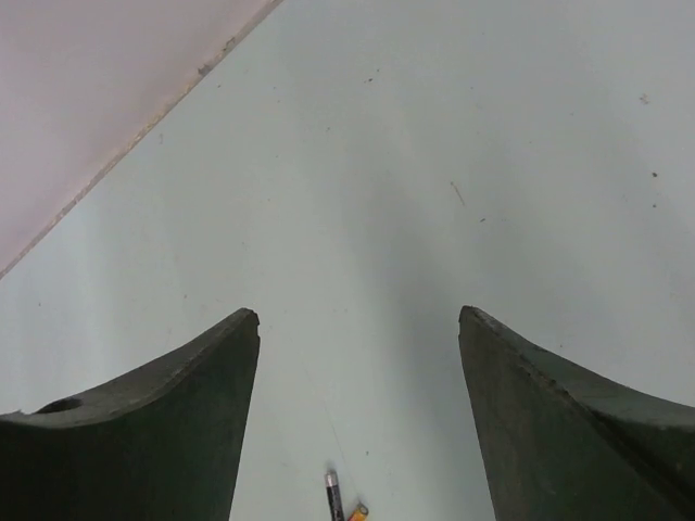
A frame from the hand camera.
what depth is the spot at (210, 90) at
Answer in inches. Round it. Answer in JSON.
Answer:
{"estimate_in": 23}
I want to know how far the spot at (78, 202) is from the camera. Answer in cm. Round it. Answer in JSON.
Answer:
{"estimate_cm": 72}
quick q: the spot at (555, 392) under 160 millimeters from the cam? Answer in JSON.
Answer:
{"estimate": true}
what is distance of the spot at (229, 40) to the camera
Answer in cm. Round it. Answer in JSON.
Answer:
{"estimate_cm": 58}
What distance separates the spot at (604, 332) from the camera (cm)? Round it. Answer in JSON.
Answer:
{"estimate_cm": 30}
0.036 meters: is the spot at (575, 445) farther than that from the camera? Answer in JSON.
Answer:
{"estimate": true}
